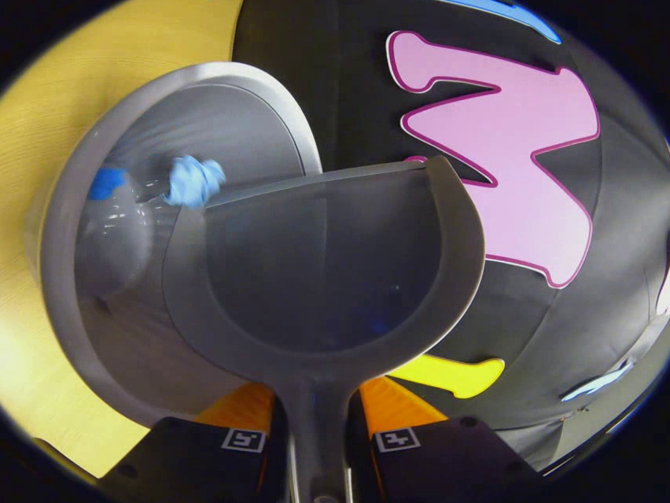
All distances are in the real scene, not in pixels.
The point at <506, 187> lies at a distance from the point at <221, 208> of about 28.6 centimetres.
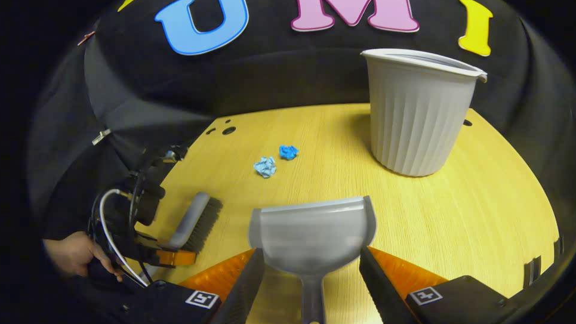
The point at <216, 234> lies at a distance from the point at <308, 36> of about 53.5 centimetres.
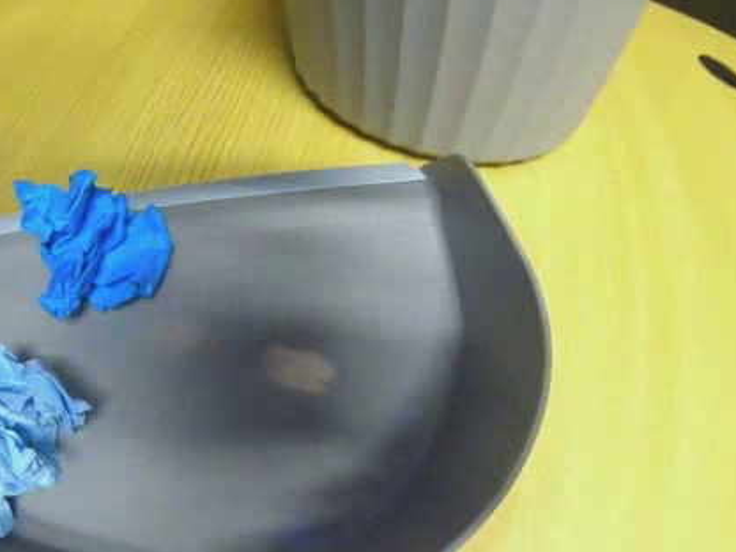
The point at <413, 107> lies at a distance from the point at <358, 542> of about 16.6 centimetres.
